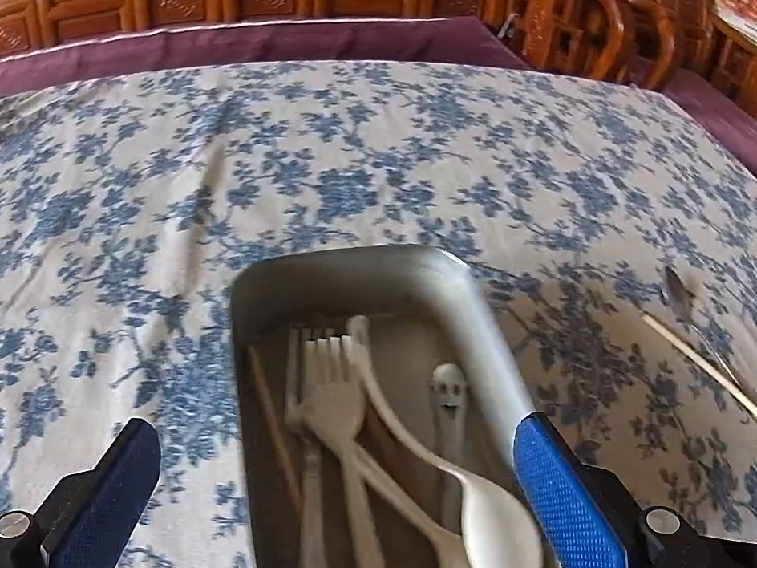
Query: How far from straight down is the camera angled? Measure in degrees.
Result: about 44°
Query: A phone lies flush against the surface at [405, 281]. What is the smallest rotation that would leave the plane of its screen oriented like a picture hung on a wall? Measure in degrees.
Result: about 3°
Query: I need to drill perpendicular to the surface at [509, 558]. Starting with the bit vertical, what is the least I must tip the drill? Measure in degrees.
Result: about 10°
